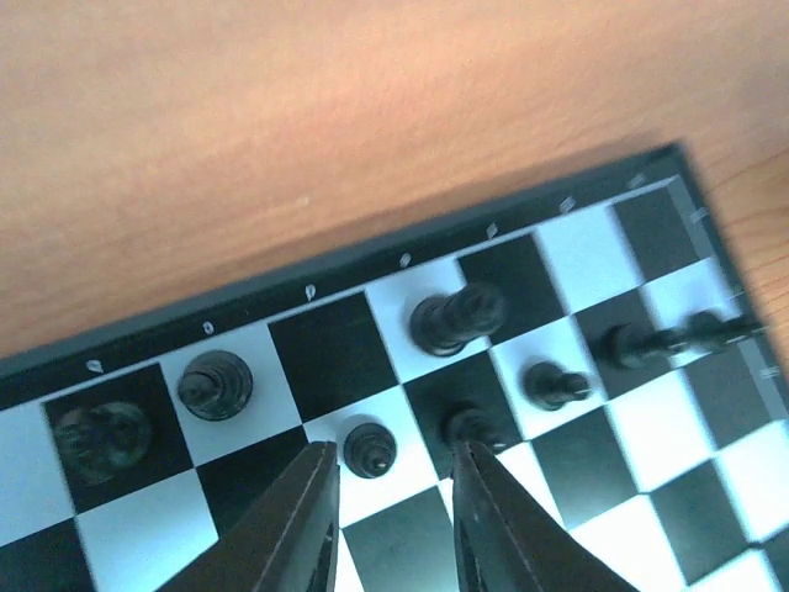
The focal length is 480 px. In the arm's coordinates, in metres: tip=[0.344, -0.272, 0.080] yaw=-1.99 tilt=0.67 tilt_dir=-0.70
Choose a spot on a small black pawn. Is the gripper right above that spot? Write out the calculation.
Small black pawn: pixel (371, 447)
Going straight down, the gripper lands at: (366, 452)
Error right in the image ≈ 0.001 m
Error up in the image ≈ 0.002 m
Image right, in the arm's axes = (cos(yaw), sin(yaw)) = (cos(-1.99), sin(-1.99)) = (-0.407, -0.913)
Image up, in the arm's axes = (-sin(yaw), cos(yaw)) = (0.913, -0.407)
Move = error right × image right + error up × image up = 0.001 × (-0.407, -0.913) + 0.002 × (0.913, -0.407) = (0.001, -0.002) m
New position = tip + move = (0.344, -0.272) + (0.001, -0.002) = (0.345, -0.274) m
Distance to move = √(0.001² + (-0.002)²) = 0.002 m
Lined up (within 0.02 m)? 0.002 < 0.02, so yes
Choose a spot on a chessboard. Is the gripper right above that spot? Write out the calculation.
Chessboard: pixel (658, 463)
Going straight down, the gripper lands at: (366, 452)
Error right in the image ≈ 0.100 m
Error up in the image ≈ -0.007 m
Image right, in the arm's axes = (cos(yaw), sin(yaw)) = (cos(-1.99), sin(-1.99)) = (-0.407, -0.913)
Image up, in the arm's axes = (-sin(yaw), cos(yaw)) = (0.913, -0.407)
Move = error right × image right + error up × image up = 0.100 × (-0.407, -0.913) + (-0.007) × (0.913, -0.407) = (-0.047, -0.088) m
New position = tip + move = (0.344, -0.272) + (-0.047, -0.088) = (0.297, -0.360) m
Distance to move = √((-0.047)² + (-0.088)²) = 0.100 m
Lined up (within 0.02 m)? 0.100 ≥ 0.02, so no
